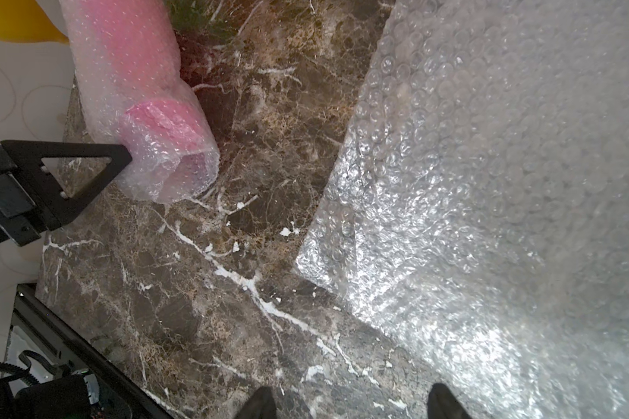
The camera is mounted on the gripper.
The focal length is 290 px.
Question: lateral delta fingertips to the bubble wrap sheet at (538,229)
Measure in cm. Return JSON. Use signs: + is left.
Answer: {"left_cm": -10.4}

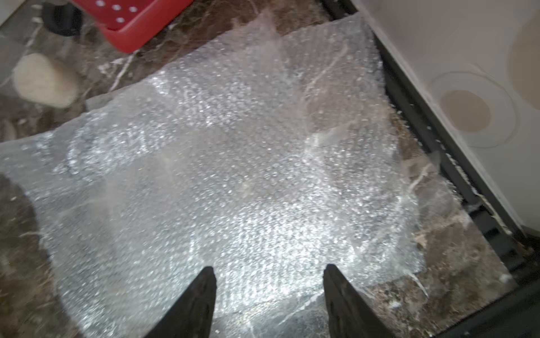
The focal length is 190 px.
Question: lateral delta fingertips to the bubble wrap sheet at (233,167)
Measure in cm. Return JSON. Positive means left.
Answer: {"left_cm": 4.8}

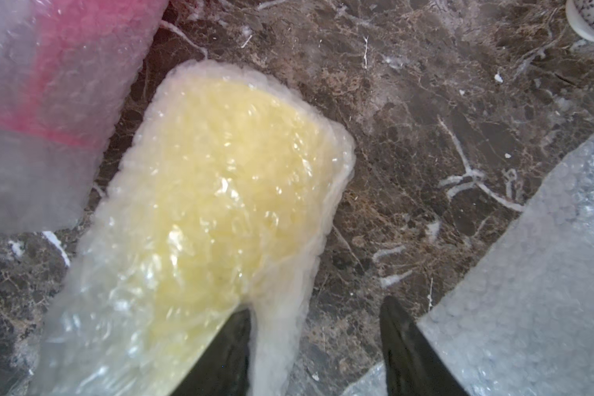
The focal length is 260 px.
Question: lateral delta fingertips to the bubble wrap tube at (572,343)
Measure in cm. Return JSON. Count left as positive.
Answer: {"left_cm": -16.4}

